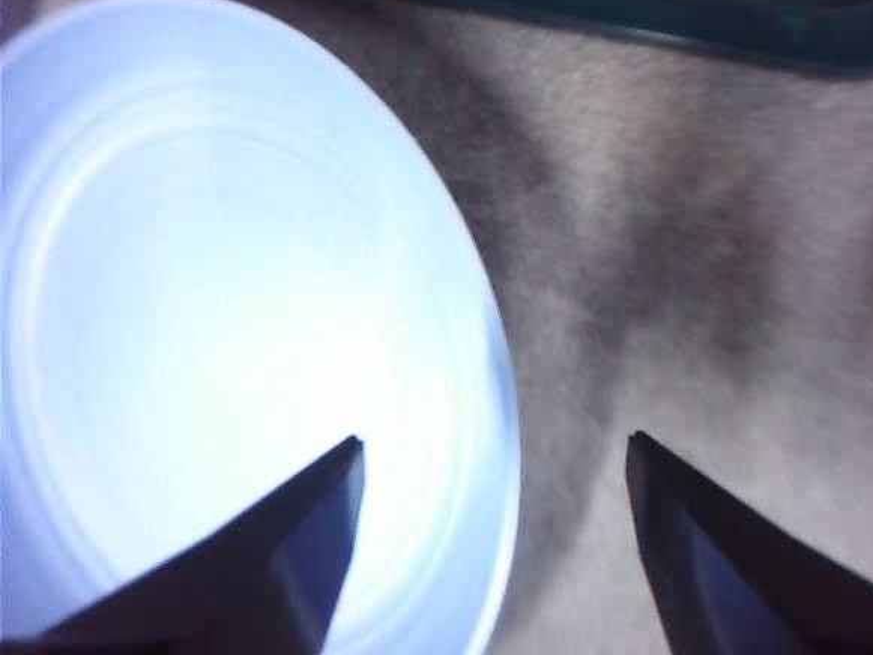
### Along the gripper's forward direction, how far do the fingertips have left to the plate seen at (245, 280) (mm)? Tell me briefly.
67 millimetres from the fingertips.

### How much should the hand move in the plane at right angles to the fingers to point right at the plate (mm)? Tell me briefly.
Just 67 millimetres to the left and 9 millimetres up.

